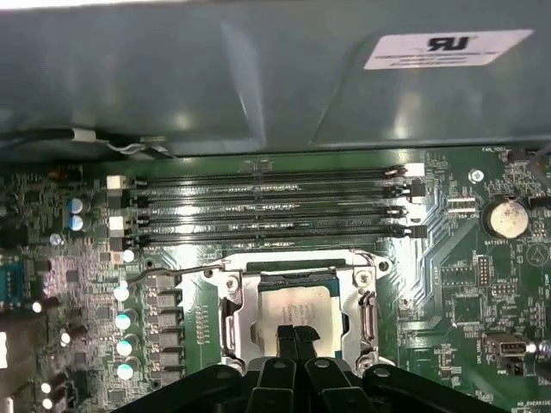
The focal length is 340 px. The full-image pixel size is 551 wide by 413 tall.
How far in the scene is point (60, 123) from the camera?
0.128m

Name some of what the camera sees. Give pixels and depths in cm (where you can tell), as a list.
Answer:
- grey case wall (216,77): 9.0 cm
- cpu cover (231,314): 18.1 cm
- coin battery (505,218): 17.7 cm
- thin wire lever (177,273)

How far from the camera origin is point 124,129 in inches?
5.57

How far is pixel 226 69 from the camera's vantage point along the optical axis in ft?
0.278

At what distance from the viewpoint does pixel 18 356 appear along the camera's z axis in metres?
0.165

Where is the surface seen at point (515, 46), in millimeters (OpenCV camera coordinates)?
(53, -36, 74)

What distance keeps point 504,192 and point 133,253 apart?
202mm

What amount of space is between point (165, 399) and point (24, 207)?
0.151 m

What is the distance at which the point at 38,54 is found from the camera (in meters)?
0.075

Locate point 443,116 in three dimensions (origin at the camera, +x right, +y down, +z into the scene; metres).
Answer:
(0.066, -0.036, 0.131)

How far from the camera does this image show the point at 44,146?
150mm

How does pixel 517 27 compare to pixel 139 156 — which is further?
pixel 139 156

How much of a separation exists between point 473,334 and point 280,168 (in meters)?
0.138

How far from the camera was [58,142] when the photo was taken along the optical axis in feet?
0.476

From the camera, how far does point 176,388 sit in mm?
97

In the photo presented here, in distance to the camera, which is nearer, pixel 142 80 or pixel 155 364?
pixel 142 80

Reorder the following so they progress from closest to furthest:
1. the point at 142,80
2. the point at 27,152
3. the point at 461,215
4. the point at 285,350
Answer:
the point at 142,80, the point at 285,350, the point at 27,152, the point at 461,215

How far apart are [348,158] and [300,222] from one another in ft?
0.139
